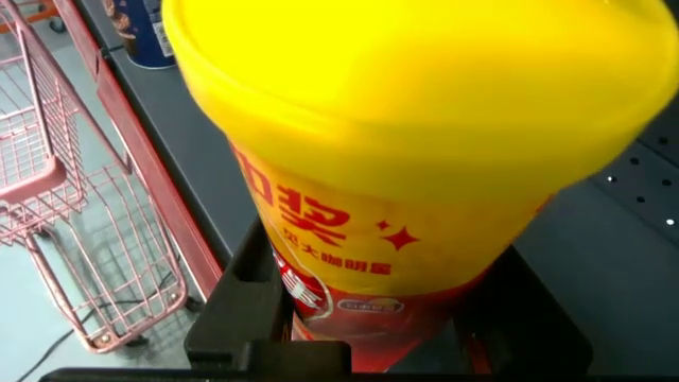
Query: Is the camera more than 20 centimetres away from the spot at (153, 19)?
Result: Yes
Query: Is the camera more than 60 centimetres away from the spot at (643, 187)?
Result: No
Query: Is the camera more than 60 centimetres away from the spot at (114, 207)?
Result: Yes
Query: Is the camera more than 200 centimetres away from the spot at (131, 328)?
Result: No
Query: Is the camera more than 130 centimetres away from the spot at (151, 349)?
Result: No
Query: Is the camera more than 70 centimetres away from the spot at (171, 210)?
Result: No
